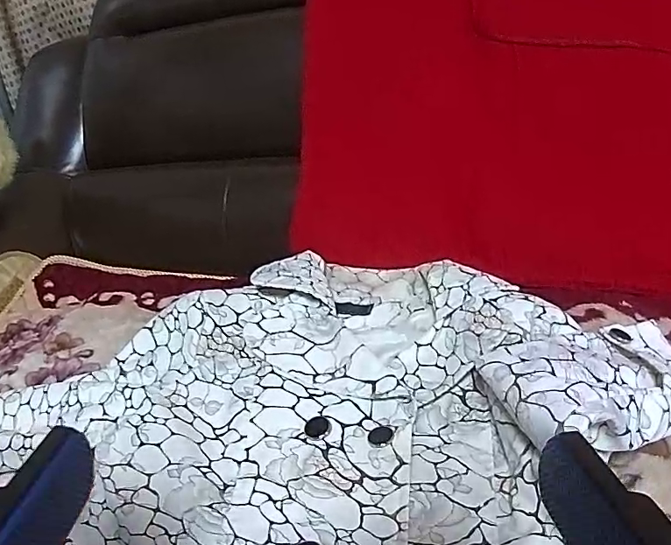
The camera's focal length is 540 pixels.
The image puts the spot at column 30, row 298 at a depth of 787mm.
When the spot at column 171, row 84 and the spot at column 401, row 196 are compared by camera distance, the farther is the spot at column 171, row 84.
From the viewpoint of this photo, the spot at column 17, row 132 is 1058mm away.
